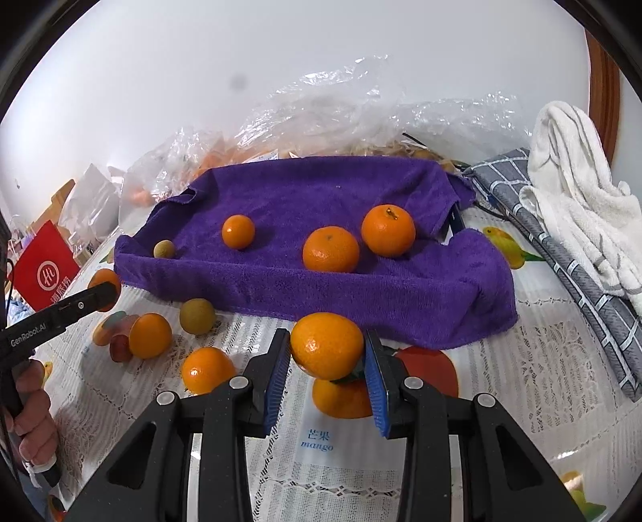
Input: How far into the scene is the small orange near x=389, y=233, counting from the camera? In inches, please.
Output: It's roughly 6.7 in from the lens.
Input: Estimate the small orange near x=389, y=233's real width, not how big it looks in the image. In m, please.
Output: Best guess: 0.040 m.
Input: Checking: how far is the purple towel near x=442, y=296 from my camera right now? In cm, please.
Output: I'd estimate 12.5 cm.
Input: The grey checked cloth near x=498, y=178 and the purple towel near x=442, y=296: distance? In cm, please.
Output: Looks like 20.4 cm.
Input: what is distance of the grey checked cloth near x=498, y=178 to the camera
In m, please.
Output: 0.219 m.
